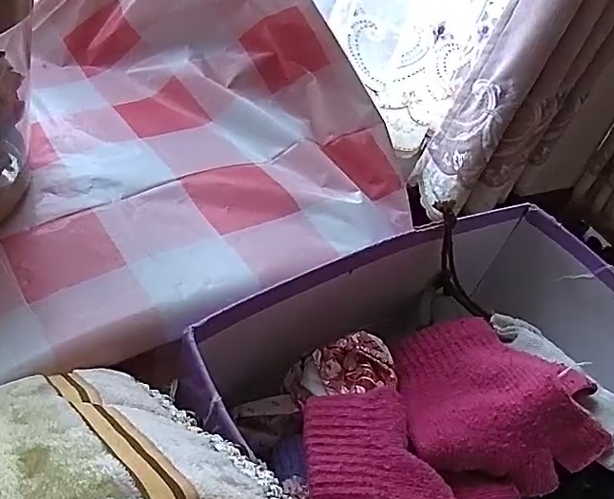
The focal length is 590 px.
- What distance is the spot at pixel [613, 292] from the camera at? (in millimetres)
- Around 399 mm
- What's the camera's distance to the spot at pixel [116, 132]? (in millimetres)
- Around 386 mm
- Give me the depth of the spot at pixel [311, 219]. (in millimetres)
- Around 357 mm
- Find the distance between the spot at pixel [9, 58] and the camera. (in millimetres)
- Around 259 mm
